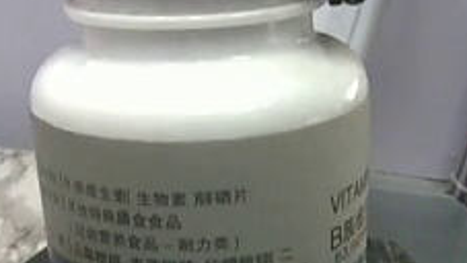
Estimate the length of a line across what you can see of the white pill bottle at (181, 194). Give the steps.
Physical size ≈ 4.6 cm
Edges: (42, 194), (367, 194)
Apparent size = 367 − 42 = 325 px
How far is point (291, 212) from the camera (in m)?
0.105
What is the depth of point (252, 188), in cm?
10.2
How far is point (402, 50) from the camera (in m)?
0.798
